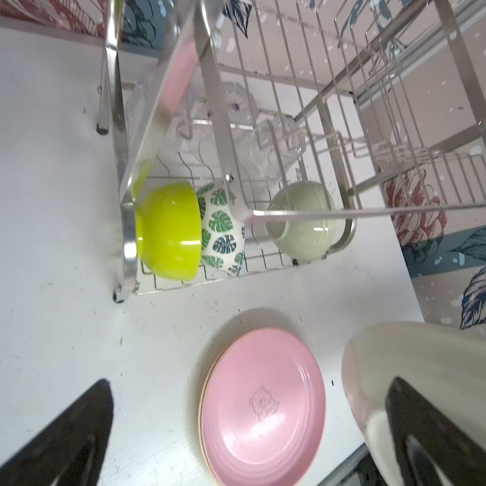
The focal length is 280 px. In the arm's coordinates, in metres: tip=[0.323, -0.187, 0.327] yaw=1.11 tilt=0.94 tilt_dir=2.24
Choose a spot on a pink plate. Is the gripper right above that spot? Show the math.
Pink plate: pixel (262, 405)
Where the gripper would land: (116, 356)
Error right in the picture ≈ 0.208 m
Error up in the picture ≈ -0.069 m
Picture right, in the arm's axes = (cos(yaw), sin(yaw)) = (cos(1.11), sin(1.11)) = (0.445, 0.896)
Picture up, in the arm's axes = (-sin(yaw), cos(yaw)) = (-0.896, 0.445)
Move = error right × picture right + error up × picture up = 0.208 × (0.445, 0.896) + (-0.069) × (-0.896, 0.445) = (0.154, 0.156) m
Target = tip + move = (0.323, -0.187) + (0.154, 0.156) = (0.477, -0.031) m
Distance to move = √(0.154² + 0.156²) = 0.219 m
Lined up (within 0.02 m)? 0.219 ≥ 0.02, so no
